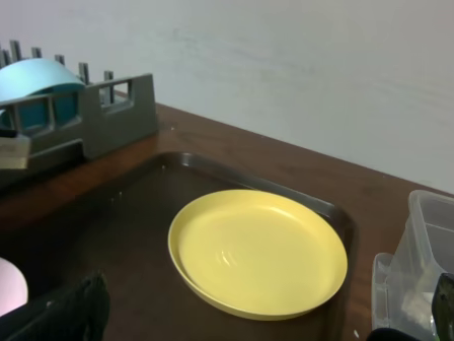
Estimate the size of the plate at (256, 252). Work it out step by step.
True size ≈ 18.1 cm
Edges: (168, 233), (345, 277)
Size in the image = √((345 − 168)² + (277 − 233)²) = 182 px
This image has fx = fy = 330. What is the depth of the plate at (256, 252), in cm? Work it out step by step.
Depth = focal length × true size / size in the image = 330 × 18.1 / 182 = 32.8 cm
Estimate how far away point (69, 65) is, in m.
0.726
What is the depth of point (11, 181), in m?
0.370
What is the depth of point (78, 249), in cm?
31.3
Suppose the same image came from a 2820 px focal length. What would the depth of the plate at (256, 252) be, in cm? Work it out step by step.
Depth = focal length × true size / size in the image = 2820 × 18.1 / 182 = 280.5 cm
